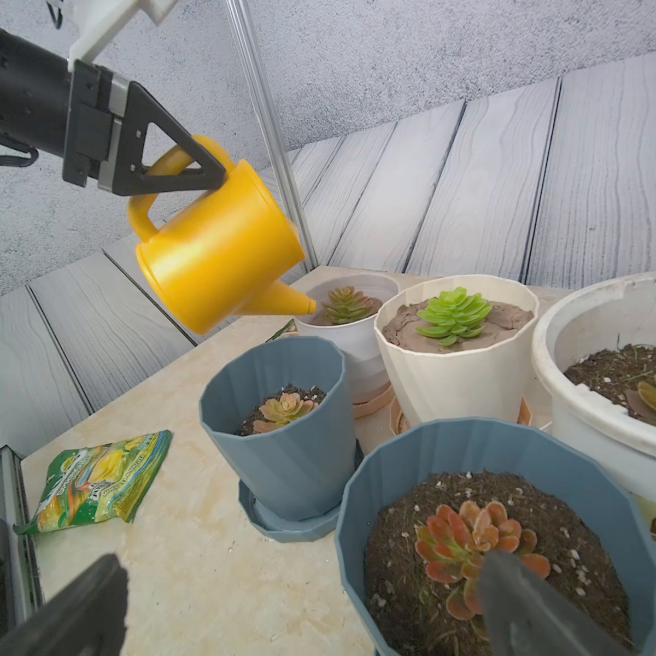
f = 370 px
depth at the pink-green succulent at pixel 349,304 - 42 cm
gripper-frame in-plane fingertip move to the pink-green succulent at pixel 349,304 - right by 4 cm; down by 6 cm
